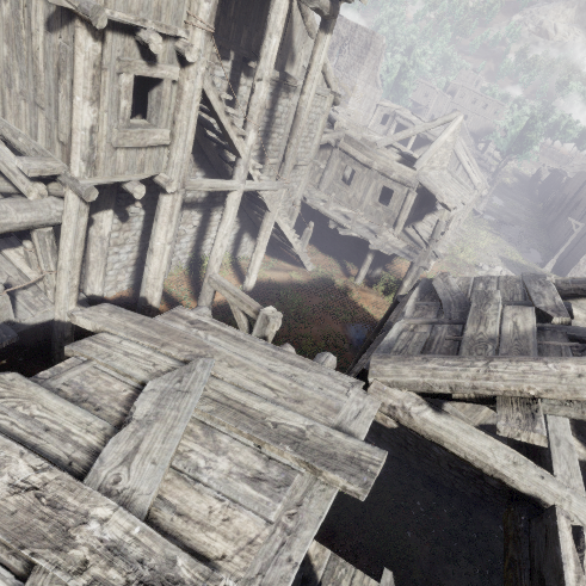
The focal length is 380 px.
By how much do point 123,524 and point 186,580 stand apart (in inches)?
21.2

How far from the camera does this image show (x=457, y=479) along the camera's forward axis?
32.7 feet

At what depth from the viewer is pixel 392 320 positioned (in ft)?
22.9

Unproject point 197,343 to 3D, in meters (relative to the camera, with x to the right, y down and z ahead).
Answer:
(-1.09, 0.60, 4.52)

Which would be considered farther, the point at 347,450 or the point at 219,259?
the point at 219,259

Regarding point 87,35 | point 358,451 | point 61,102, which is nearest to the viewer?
point 358,451

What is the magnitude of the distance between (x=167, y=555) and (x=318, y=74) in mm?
12655

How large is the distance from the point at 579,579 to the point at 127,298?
42.6 ft

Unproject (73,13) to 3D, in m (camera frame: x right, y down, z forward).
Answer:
(-3.46, -4.42, 6.87)

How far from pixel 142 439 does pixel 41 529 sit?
2.70ft

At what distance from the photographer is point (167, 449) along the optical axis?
118 inches

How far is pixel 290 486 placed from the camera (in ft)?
9.63

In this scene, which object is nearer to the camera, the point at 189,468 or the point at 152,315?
the point at 189,468

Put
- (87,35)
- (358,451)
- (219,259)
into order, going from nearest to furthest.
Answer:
(358,451) < (87,35) < (219,259)

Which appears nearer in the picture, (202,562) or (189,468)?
(202,562)

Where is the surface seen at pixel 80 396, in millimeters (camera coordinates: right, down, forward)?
(-1865, 940, 3508)

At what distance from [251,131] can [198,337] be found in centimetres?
798

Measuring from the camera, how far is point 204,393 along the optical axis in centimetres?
367

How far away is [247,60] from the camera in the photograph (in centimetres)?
1224

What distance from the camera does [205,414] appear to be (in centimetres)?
345

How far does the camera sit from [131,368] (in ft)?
12.7

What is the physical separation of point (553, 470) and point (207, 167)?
504 inches

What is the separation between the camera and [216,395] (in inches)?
144
